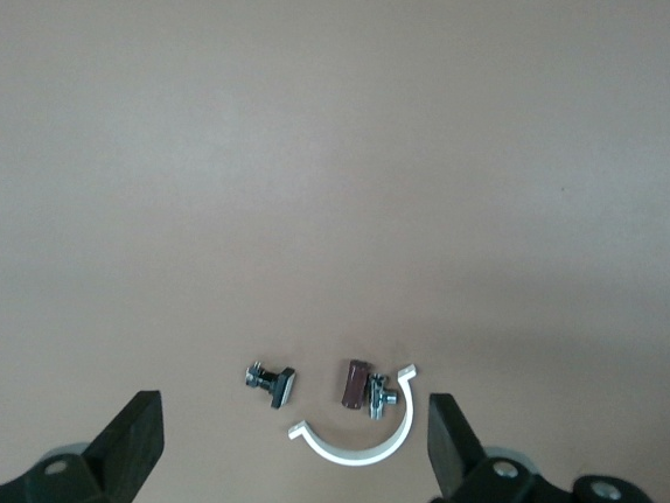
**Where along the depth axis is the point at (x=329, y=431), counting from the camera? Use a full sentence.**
The estimated depth of the point at (x=329, y=431) from the camera is 64.6 cm.

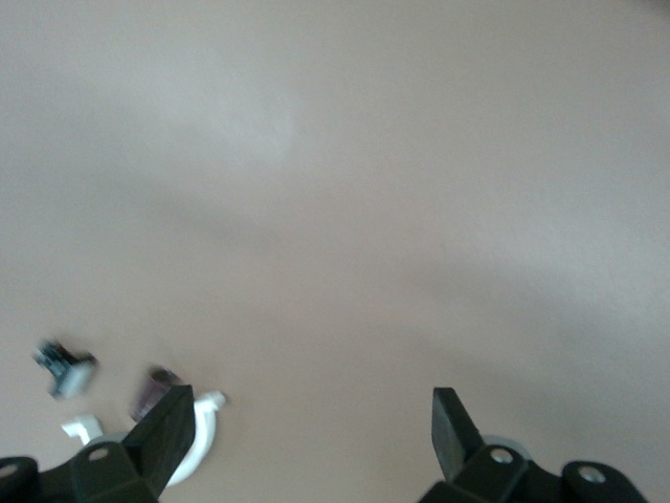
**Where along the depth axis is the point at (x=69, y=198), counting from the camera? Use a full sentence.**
The estimated depth of the point at (x=69, y=198) from the camera is 46.6 cm.

